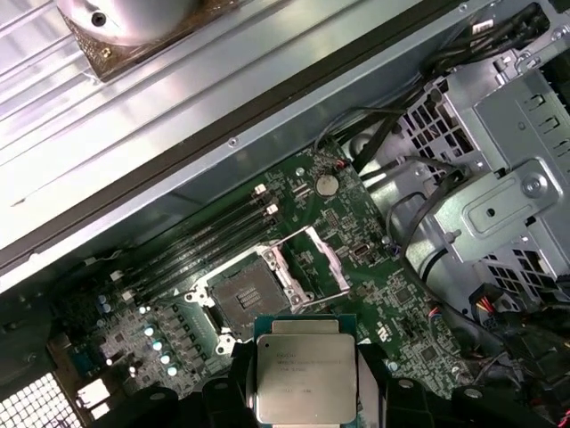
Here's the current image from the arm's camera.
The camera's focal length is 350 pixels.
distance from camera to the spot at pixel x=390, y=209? around 33.7 cm
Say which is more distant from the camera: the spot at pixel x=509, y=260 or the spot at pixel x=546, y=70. the spot at pixel x=509, y=260
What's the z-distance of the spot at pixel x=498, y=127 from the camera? around 24.6 cm
